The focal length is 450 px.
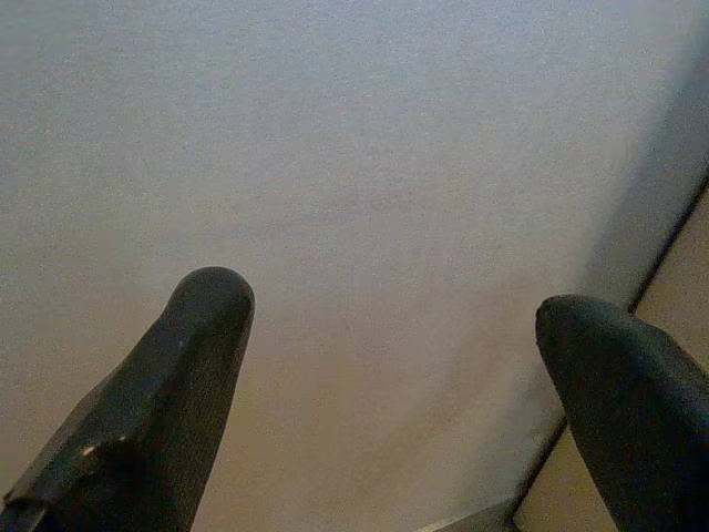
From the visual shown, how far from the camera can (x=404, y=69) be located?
26.4cm

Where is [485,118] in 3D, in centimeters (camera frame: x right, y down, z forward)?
(8.7, -10.1, 30.8)

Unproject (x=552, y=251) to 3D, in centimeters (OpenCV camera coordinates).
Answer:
(18.2, -1.5, 42.6)

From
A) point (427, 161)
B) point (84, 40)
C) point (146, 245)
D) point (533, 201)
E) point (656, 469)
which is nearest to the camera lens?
point (656, 469)

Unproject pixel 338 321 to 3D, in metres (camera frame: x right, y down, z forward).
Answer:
(-0.016, 0.044, 0.363)

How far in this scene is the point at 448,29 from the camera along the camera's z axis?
10.26 inches

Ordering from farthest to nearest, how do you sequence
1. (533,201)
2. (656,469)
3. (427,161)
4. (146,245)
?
(533,201), (427,161), (146,245), (656,469)

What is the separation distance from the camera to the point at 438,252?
1.197ft

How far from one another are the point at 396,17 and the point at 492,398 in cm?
43.8

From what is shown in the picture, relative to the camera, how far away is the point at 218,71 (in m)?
0.225

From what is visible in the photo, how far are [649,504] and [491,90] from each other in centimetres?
27.9

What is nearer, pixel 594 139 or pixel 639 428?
pixel 639 428

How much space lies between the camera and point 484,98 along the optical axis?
0.981ft

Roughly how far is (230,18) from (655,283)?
1.675 feet

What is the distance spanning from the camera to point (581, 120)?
0.345m

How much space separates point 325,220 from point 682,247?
402 mm

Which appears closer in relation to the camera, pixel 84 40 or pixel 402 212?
pixel 84 40

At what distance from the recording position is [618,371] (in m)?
0.075

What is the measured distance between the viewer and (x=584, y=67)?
0.316 m

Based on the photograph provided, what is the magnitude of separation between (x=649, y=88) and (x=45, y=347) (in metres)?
0.465

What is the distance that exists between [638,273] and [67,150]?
1.795ft

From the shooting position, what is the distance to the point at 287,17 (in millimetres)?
223

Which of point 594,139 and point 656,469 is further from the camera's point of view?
point 594,139
